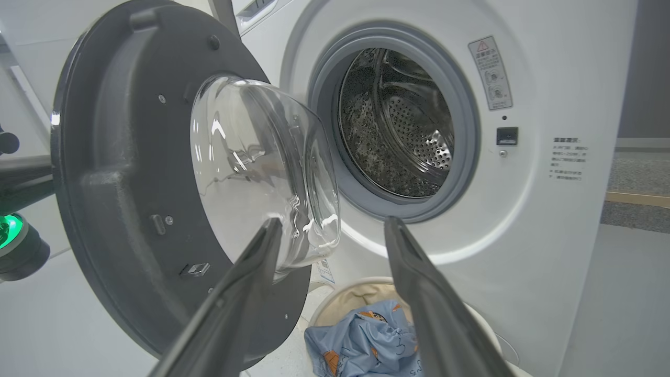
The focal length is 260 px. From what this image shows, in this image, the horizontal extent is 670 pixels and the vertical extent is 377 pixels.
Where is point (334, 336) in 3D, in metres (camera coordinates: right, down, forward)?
(0.004, 0.223, 0.379)

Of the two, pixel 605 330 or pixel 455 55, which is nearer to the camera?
pixel 455 55

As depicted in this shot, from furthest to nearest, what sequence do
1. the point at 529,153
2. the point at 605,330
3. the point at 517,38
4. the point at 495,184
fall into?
the point at 605,330
the point at 495,184
the point at 529,153
the point at 517,38

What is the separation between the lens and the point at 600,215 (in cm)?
25.9

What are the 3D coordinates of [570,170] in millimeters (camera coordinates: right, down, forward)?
(253, -17, 262)

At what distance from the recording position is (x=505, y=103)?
29.5 centimetres

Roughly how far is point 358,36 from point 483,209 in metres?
0.32

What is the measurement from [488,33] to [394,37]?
118 mm

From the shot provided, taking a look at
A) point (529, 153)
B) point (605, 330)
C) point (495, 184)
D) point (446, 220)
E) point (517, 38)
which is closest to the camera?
point (517, 38)

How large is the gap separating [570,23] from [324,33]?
0.33 meters

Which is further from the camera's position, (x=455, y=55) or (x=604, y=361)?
(x=604, y=361)

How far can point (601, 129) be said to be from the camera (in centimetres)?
23.2

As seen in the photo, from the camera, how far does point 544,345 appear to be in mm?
367

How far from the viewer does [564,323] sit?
33.2cm

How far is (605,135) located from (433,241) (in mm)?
283

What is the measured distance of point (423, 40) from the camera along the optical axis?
32.5 cm

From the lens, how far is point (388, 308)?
44.5 centimetres

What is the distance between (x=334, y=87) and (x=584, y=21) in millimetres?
355

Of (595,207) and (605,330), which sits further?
(605,330)

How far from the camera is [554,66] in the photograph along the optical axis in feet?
0.78

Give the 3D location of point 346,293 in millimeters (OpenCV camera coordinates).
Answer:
(30, 218, 520)

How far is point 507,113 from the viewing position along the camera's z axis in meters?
0.30

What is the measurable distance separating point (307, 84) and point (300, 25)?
0.329 feet
